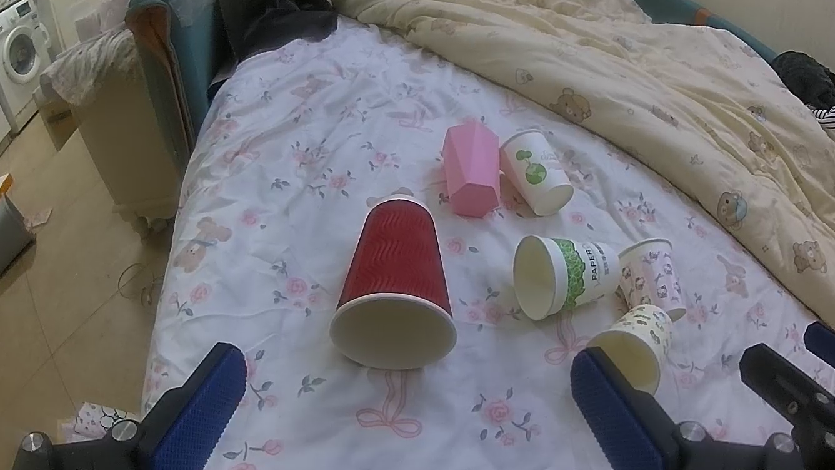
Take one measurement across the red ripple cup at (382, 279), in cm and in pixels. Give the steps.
True size ≈ 13.1 cm
Edge pixels: (369, 211), (400, 370)
Size in pixels = sqrt((400 - 369)^2 + (370 - 211)^2) = 162 px
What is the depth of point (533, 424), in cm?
25.8
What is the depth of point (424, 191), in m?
0.423
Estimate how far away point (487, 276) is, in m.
0.350
